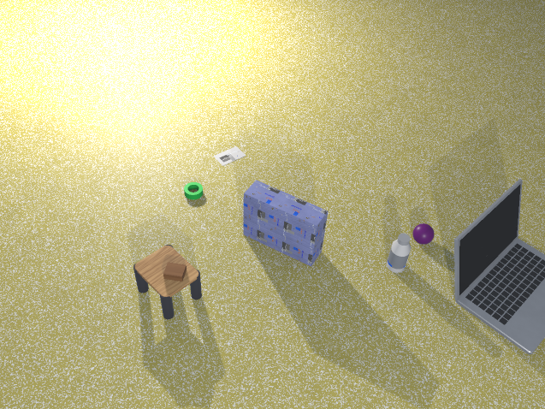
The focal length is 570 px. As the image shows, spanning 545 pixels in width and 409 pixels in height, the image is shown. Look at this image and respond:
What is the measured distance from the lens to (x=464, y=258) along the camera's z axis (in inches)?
53.39

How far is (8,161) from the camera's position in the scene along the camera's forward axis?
5.604 feet

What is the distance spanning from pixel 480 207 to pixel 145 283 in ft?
3.19

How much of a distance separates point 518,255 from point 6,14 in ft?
6.91

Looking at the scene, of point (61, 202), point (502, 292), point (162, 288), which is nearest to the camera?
point (162, 288)

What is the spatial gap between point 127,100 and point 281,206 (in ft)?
2.72

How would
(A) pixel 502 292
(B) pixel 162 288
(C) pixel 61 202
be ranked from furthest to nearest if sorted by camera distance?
(C) pixel 61 202 > (A) pixel 502 292 > (B) pixel 162 288

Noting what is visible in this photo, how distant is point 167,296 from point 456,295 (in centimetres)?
69.9

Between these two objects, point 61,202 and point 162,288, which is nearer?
point 162,288

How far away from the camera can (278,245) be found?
1.49m

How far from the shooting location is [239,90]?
2.02m

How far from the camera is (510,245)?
1.54 m

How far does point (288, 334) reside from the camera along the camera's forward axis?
1328mm

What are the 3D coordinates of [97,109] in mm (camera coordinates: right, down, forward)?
(-580, -315, 1906)

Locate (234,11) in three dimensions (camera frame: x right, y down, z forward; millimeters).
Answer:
(-159, -817, 2429)

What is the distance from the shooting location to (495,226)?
143.0 centimetres

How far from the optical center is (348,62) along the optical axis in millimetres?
2187

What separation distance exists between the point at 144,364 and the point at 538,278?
1.00m

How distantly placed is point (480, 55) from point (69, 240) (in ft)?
5.61

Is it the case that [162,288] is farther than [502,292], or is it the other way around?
[502,292]

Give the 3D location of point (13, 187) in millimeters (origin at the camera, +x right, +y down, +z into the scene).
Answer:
(-731, -47, 1631)

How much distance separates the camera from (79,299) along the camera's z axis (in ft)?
4.51
